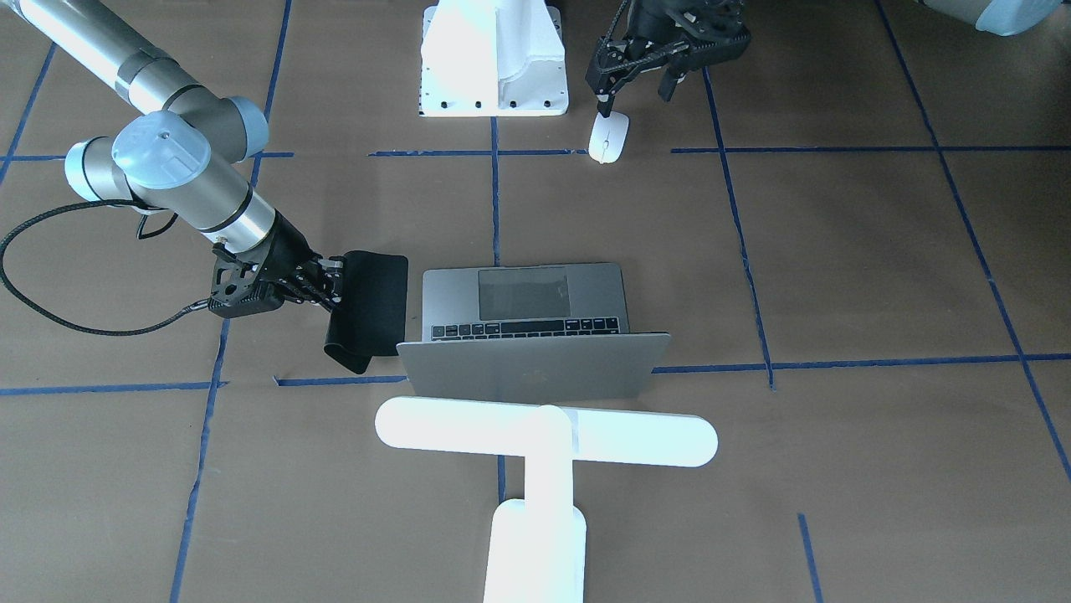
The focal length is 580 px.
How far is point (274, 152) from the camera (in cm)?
97.5
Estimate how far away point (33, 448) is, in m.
0.765
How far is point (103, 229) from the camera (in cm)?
90.1
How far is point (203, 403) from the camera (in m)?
0.806
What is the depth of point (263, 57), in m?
1.066
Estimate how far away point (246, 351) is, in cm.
83.7
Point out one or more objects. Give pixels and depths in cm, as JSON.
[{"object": "white desk lamp", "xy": [537, 546], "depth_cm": 42.1}]
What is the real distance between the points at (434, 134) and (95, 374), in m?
0.625
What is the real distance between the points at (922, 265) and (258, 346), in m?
1.048
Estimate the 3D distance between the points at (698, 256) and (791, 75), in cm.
46.2
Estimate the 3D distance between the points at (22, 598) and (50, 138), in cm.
71.3
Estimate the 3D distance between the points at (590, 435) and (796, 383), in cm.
51.0
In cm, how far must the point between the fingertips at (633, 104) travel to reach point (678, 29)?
13.8
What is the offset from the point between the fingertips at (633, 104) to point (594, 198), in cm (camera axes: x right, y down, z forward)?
-2.8, 7.8, 22.8
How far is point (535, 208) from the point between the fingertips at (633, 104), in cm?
27.1
